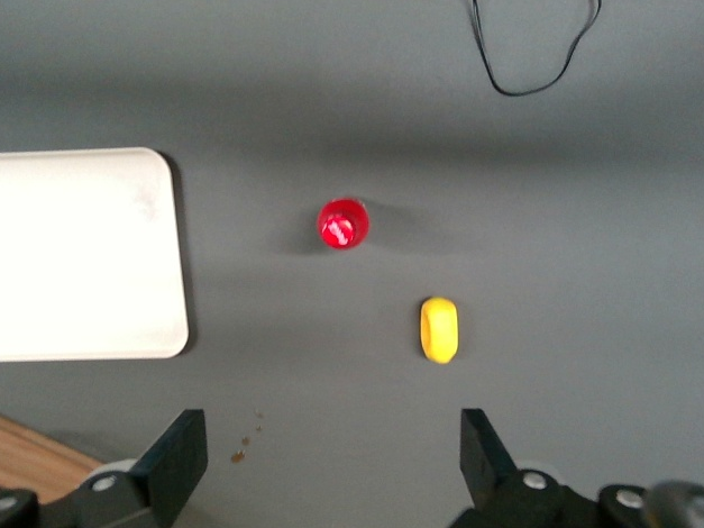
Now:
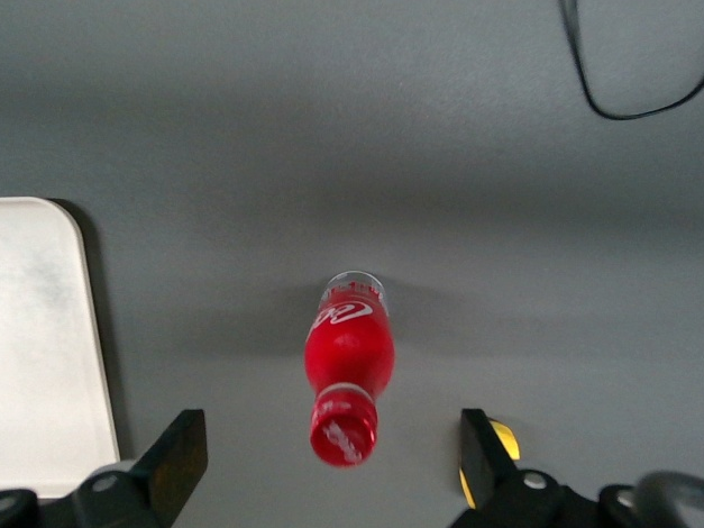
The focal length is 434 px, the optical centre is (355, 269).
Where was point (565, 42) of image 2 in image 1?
[476, 48]
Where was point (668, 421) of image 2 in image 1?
[561, 300]
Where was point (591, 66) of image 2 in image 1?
[493, 63]
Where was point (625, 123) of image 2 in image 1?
[517, 98]
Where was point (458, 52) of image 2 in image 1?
[410, 55]
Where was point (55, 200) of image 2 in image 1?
[156, 150]
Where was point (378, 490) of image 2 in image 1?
[366, 353]
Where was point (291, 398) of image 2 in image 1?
[306, 285]
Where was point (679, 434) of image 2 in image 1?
[569, 309]
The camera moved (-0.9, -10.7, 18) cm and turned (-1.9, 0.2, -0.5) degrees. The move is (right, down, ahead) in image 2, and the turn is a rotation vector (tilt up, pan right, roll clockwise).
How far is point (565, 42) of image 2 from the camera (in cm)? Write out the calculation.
Match in image 1: (476, 48)
Lens distortion: small
With the camera's turn undone = (476, 48) rotated by (1.9, -0.2, 0.5) degrees = (479, 31)
Shift in x = 479 − 565 = -86 px
Pixels from centre = 479 − 355 = 124 px
Depth = (focal length × move right − pixels from centre × move ahead) / shift = (434 × (-0.9) − 124 × 18) / (-86) = (-390.6 − 2232) / (-86) = -2622.6 / (-86) = 30.5 cm
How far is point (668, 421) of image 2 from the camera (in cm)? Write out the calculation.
Match in image 1: (561, 300)
Lens distortion: small
With the camera's turn undone = (561, 300) rotated by (1.9, -0.2, 0.5) degrees = (559, 287)
Shift in y = 287 − 421 = -134 px
Pixels from centre = 287 − 269 = 18 px
Depth = (focal length × move down − pixels from centre × move ahead) / shift = (434 × (-10.7) − 18 × 18) / (-134) = (-4643.8 − 324) / (-134) = -4967.8 / (-134) = 37.1 cm
